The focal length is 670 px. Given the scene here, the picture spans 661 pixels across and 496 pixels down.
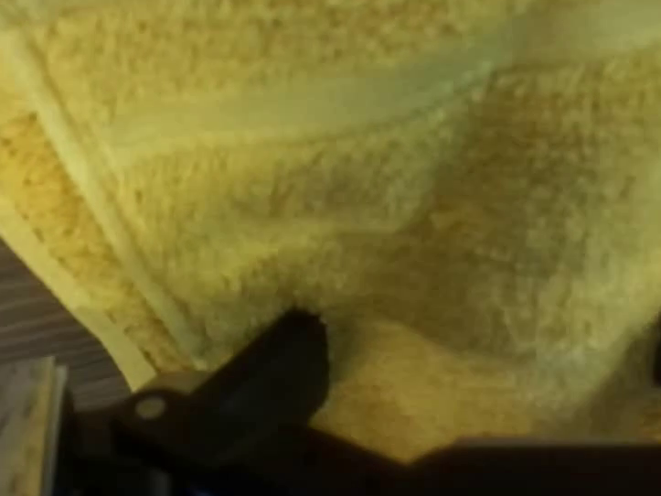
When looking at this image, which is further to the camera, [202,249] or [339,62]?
[202,249]

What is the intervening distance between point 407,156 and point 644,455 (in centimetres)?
5.7

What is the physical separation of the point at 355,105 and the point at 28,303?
83mm

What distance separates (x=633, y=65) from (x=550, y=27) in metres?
0.014

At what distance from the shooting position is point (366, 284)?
135mm

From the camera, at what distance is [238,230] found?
12.3cm

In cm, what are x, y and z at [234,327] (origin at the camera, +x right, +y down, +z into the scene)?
(-1.9, 1.6, 13.8)

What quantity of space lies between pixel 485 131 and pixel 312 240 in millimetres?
37

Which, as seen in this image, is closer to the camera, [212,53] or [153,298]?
[212,53]

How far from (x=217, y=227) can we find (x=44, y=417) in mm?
41

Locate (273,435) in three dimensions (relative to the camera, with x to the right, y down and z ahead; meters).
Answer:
(-0.008, 0.026, 0.094)

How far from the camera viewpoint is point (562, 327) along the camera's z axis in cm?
12.6

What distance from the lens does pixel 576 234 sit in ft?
0.379

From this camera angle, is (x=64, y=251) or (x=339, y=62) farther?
(x=64, y=251)

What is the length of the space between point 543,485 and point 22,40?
0.098 m

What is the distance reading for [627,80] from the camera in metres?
0.101

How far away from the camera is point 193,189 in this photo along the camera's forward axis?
0.383ft

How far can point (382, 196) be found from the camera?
11.8 cm

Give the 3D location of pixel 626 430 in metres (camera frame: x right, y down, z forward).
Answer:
(0.070, 0.043, 0.156)

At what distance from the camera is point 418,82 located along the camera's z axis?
0.344 ft

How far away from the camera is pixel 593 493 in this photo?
3.38 inches
